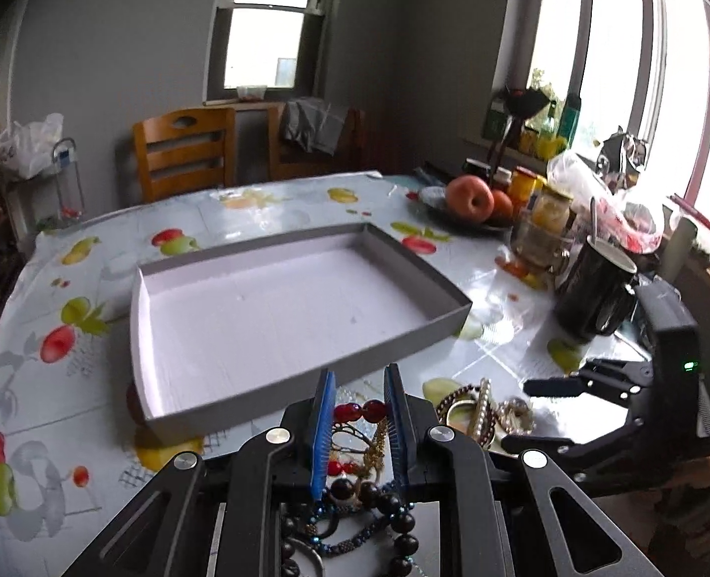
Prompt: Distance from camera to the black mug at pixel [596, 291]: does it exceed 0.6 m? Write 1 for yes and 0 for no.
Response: 0

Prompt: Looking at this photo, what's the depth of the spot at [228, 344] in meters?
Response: 0.251

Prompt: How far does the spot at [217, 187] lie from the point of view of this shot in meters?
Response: 1.143

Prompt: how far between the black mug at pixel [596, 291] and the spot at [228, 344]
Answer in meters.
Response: 0.407

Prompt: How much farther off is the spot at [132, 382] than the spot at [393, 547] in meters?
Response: 0.064

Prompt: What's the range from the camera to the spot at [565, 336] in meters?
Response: 0.323

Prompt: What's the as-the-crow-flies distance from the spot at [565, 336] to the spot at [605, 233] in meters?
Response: 0.270

